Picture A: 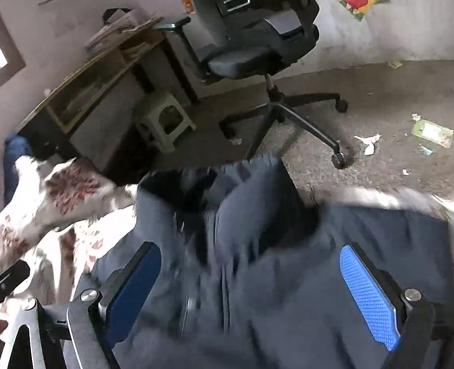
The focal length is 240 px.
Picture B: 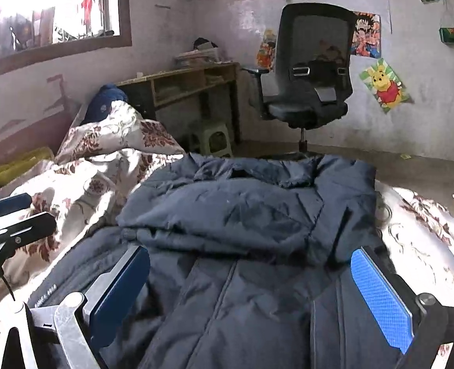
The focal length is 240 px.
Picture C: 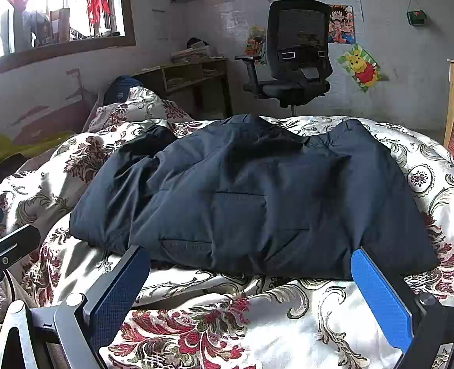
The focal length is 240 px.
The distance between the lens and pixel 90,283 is twenty-eight centimetres.
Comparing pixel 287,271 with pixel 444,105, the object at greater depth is pixel 444,105.
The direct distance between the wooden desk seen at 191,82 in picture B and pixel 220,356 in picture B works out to one hundred thirty-five centimetres.
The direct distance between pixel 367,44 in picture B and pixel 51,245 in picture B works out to two hundred centimetres.
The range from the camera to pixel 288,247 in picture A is twenty-four centimetres.
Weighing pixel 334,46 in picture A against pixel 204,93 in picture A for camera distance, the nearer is pixel 334,46 in picture A.
